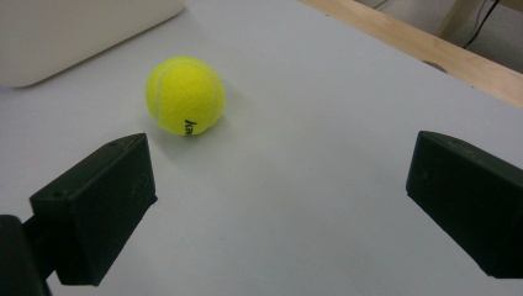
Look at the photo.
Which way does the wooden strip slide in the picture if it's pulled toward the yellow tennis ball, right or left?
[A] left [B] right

A

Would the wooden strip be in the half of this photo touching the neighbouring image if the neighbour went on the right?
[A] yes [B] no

A

